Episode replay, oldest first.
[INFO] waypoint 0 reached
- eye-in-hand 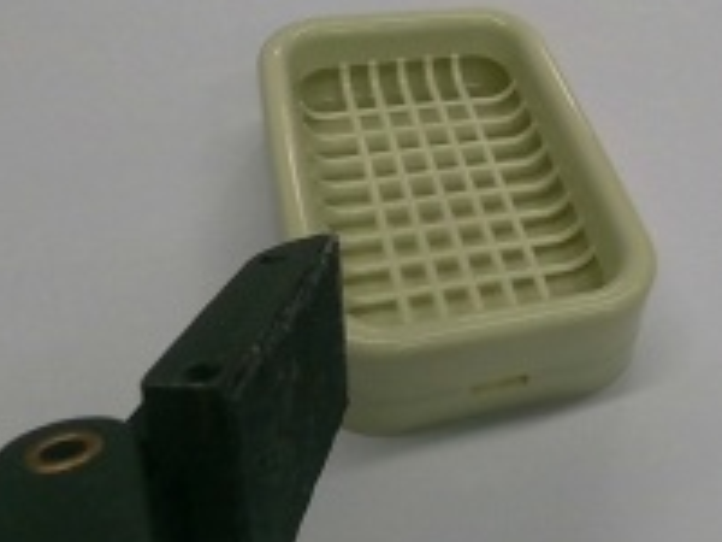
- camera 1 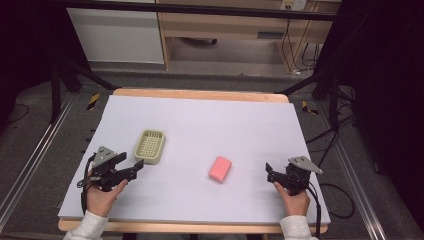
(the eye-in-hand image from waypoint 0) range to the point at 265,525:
7.8 cm
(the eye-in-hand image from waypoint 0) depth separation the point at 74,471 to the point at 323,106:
17.1 cm
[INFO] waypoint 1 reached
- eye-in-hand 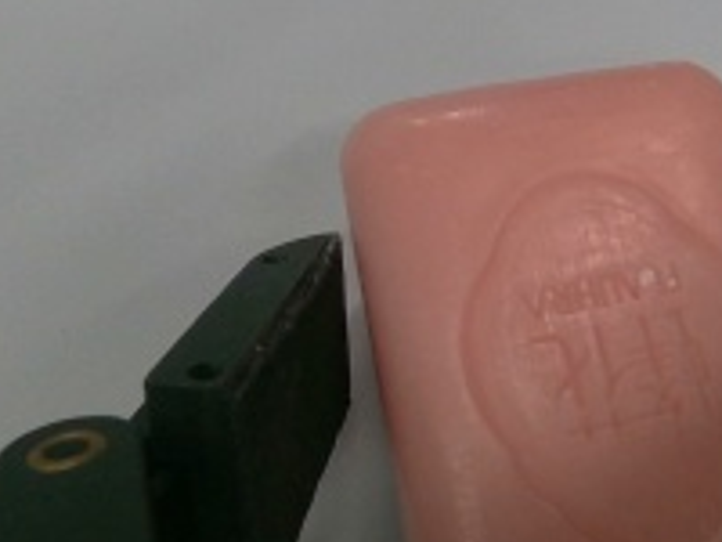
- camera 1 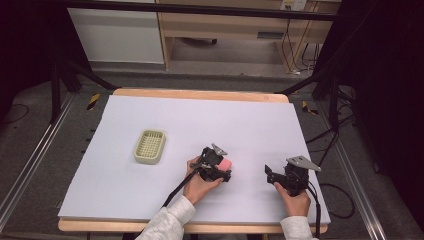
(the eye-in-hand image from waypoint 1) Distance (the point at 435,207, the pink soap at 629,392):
3.0 cm
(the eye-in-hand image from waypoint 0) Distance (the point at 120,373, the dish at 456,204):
9.3 cm
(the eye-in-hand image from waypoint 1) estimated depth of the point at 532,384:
8.2 cm
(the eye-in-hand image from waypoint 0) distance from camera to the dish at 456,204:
21.0 cm
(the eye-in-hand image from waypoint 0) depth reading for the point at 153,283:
21.7 cm
